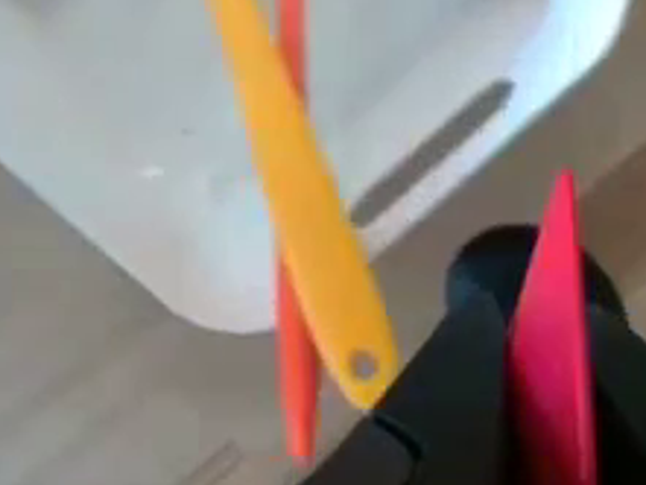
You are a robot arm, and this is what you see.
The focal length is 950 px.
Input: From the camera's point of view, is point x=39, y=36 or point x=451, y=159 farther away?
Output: Point x=39, y=36 is further away.
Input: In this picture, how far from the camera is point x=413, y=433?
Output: Close to 7.4cm.
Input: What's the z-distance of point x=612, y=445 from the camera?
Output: Close to 7.4cm.
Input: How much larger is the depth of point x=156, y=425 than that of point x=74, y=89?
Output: It's 5.5cm farther away.
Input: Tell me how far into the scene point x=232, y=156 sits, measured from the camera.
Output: Estimated at 30.6cm.
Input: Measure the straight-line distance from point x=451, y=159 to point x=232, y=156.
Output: Looks like 9.2cm.
